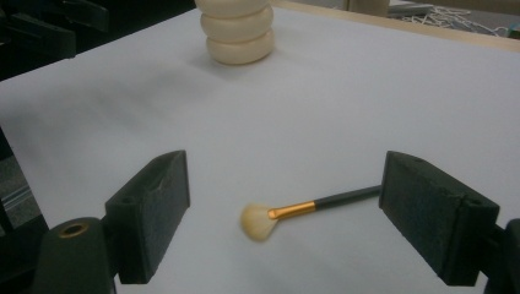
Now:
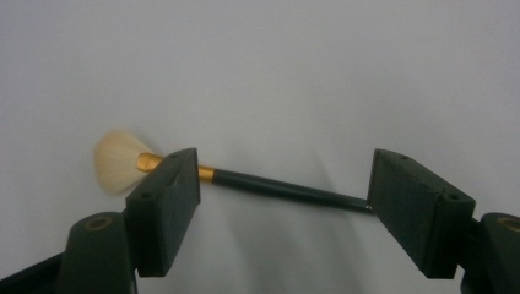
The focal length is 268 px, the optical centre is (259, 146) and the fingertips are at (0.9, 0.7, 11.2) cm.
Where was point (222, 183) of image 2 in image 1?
[322, 206]
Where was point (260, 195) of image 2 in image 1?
[346, 204]
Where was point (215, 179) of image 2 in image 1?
[316, 206]
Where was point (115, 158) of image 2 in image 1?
[254, 218]
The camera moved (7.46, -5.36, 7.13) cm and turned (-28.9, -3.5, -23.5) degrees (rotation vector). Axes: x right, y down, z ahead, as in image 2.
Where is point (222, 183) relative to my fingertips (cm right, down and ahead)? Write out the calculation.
In image 1: (322, 206)
Lens distortion: small
With the camera's turn undone = (322, 206) rotated by (28.9, 3.5, 23.5) degrees = (337, 96)
Shift in x = 337 - 222 = 115 px
Pixels from centre = 337 - 259 = 78 px
Depth = (focal length * move right - pixels from centre * move ahead) / shift = (268 * 7.46 - 78 * 7.13) / 115 = (1999.28 - 556.14) / 115 = 1443.14 / 115 = 12.5 cm
Right of the camera = (x - centre x) * depth / focal length = (222 - 259) * 12.5 / 268 = -1.7 cm
Down from the camera = (y - centre y) * depth / focal length = (183 - 146) * 12.5 / 268 = 1.7 cm
Offset = (right, down, depth) - fingertips = (-1.7, 1.7, 12.5) - (0.9, 0.7, 11.2) = (-2.6, 1.0, 1.3) cm
Would closing now pinch that exact spot? maybe
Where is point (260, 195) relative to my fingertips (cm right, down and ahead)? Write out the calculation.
In image 1: (346, 204)
Lens distortion: small
With the camera's turn undone = (346, 204) rotated by (28.9, 3.5, 23.5) degrees = (360, 104)
Shift in x = 360 - 260 = 100 px
Pixels from centre = 360 - 259 = 101 px
Depth = (focal length * move right - pixels from centre * move ahead) / shift = (268 * 7.46 - 101 * 7.13) / 100 = (1999.28 - 720.13) / 100 = 1279.15 / 100 = 12.8 cm
Right of the camera = (x - centre x) * depth / focal length = (260 - 259) * 12.8 / 268 = 0.0 cm
Down from the camera = (y - centre y) * depth / focal length = (195 - 146) * 12.8 / 268 = 2.3 cm
Offset = (right, down, depth) - fingertips = (0.0, 2.3, 12.8) - (0.9, 0.7, 11.2) = (-0.9, 1.6, 1.6) cm
Would closing now pinch that exact spot? no
